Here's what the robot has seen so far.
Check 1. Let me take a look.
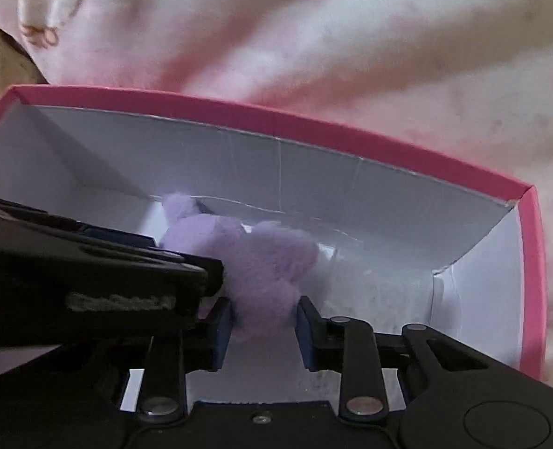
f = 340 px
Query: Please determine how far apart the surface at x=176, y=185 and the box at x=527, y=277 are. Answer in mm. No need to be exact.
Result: Roughly 188 mm.
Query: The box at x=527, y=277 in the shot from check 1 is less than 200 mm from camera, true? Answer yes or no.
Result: Yes.
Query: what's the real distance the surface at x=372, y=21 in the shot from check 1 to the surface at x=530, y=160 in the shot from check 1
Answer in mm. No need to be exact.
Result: Roughly 92 mm.
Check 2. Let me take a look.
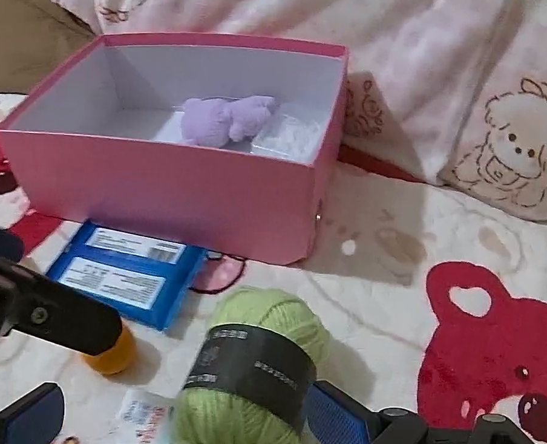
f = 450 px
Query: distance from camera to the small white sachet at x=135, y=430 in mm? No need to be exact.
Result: Roughly 238 mm.
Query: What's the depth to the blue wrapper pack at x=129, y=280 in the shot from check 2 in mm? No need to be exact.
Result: Roughly 332 mm.
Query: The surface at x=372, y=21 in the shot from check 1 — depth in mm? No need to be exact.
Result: Roughly 114 mm.
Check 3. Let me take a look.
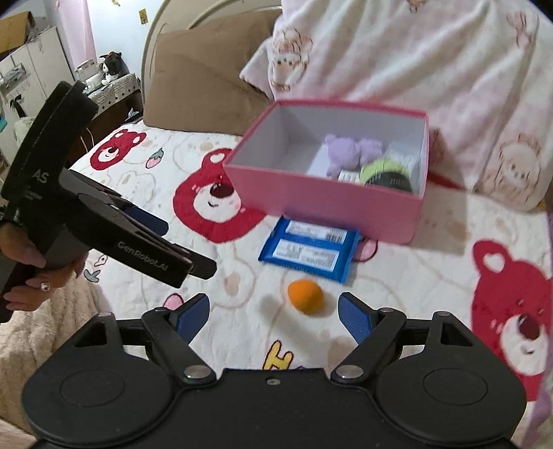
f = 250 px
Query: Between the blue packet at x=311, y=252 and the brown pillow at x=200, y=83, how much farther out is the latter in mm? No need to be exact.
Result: Roughly 226 mm.
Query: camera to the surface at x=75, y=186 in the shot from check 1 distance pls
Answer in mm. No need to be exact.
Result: Roughly 237 mm.
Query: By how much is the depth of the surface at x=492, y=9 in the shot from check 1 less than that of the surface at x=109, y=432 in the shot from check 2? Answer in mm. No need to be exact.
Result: 146 mm.
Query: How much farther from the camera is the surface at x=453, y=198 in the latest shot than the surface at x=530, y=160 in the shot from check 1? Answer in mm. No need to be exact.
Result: 225 mm.
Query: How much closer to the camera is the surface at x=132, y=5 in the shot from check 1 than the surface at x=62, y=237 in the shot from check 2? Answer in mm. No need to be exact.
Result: 253 mm.
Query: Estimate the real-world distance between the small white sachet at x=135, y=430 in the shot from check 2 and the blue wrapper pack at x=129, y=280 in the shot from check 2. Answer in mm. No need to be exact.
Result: Roughly 127 mm.
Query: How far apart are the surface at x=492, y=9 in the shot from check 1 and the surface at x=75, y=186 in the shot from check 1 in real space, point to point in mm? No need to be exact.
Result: Roughly 283 mm.
